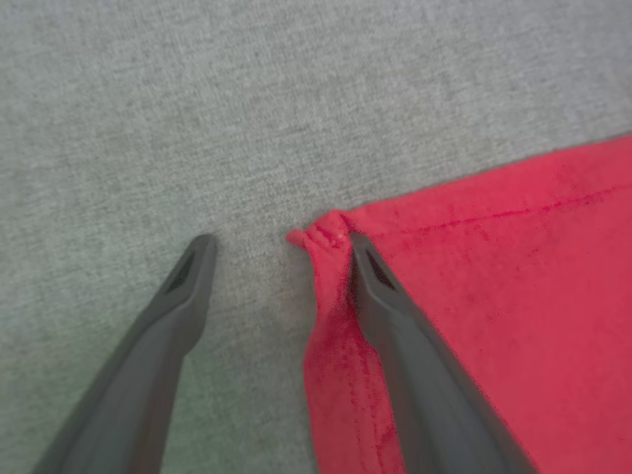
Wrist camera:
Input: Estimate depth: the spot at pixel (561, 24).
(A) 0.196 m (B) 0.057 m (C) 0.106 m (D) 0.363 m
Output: C
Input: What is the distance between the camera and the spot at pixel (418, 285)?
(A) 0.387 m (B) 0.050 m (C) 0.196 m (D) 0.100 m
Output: D
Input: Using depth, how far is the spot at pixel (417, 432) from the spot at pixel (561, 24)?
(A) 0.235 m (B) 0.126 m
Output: B
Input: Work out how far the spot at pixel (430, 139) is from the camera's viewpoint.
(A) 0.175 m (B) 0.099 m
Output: B
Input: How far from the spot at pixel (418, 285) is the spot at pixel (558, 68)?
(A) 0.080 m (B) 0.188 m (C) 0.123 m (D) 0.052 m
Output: A
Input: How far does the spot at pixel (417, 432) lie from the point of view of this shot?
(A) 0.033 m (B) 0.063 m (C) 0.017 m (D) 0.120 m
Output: B
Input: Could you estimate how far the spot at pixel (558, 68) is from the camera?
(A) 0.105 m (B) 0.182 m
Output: A
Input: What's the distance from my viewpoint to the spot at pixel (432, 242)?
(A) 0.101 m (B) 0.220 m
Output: A
